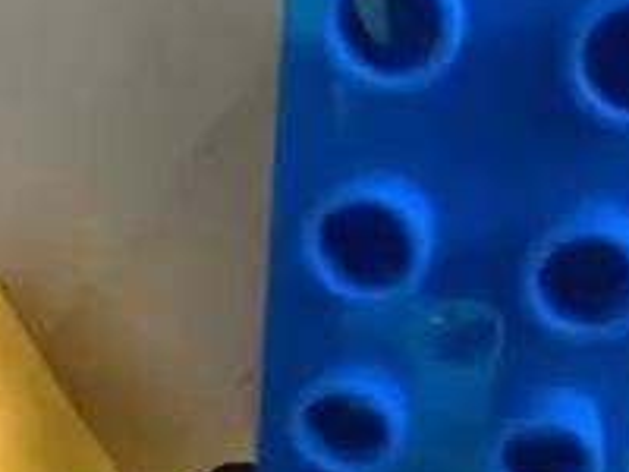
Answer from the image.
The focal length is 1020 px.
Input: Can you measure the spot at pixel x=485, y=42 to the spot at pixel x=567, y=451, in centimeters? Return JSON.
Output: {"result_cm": 3.3}
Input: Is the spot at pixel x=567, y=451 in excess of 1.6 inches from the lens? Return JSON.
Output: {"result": true}
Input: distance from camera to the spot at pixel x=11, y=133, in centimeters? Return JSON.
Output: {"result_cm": 9.7}
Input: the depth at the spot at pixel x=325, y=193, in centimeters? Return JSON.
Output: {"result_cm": 7.5}
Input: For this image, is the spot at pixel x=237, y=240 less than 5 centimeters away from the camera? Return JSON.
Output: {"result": false}
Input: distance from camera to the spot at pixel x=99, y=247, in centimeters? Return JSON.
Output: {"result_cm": 10.0}
